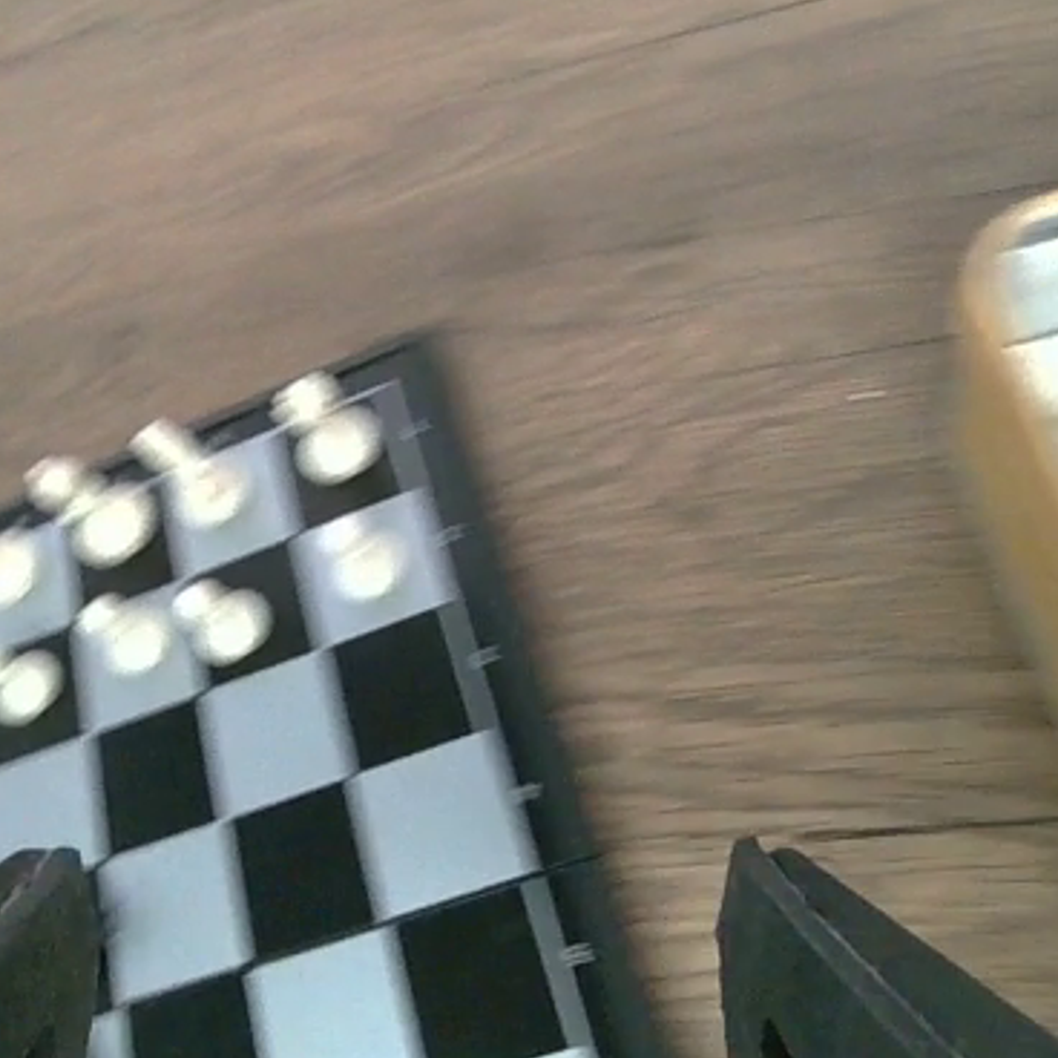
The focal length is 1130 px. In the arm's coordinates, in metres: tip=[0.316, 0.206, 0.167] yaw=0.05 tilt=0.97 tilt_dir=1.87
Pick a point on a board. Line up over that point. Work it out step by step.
Board: pixel (375, 999)
Going straight down, the gripper lands at: (654, 1027)
Offset right in the picture ≈ -0.056 m
Offset up in the picture ≈ 0.006 m
Picture right, in the arm's axes = (cos(yaw), sin(yaw)) = (cos(0.05), sin(0.05)) = (0.999, 0.050)
Picture up, in the arm's axes = (-sin(yaw), cos(yaw)) = (-0.050, 0.999)
Move = offset right × picture right + offset up × picture up = -0.056 × (0.999, 0.050) + 0.006 × (-0.050, 0.999) = (-0.056, 0.003) m
Target = tip + move = (0.316, 0.206) + (-0.056, 0.003) = (0.260, 0.209) m
Distance to move = √((-0.056)² + 0.003²) = 0.056 m
Lined up before the move (within 0.02 m)? 0.056 ≥ 0.02, so no
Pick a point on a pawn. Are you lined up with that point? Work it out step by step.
Pawn: pixel (228, 619)
Going straight down, the gripper lands at: (654, 1027)
Offset right in the picture ≈ -0.090 m
Offset up in the picture ≈ 0.091 m
Picture right, in the arm's axes = (cos(yaw), sin(yaw)) = (cos(0.05), sin(0.05)) = (0.999, 0.050)
Picture up, in the arm's axes = (-sin(yaw), cos(yaw)) = (-0.050, 0.999)
Move = offset right × picture right + offset up × picture up = -0.090 × (0.999, 0.050) + 0.091 × (-0.050, 0.999) = (-0.094, 0.086) m
Target = tip + move = (0.316, 0.206) + (-0.094, 0.086) = (0.222, 0.292) m
Distance to move = √((-0.094)² + 0.086²) = 0.127 m
Lined up (within 0.02 m)? 0.127 ≥ 0.02, so no
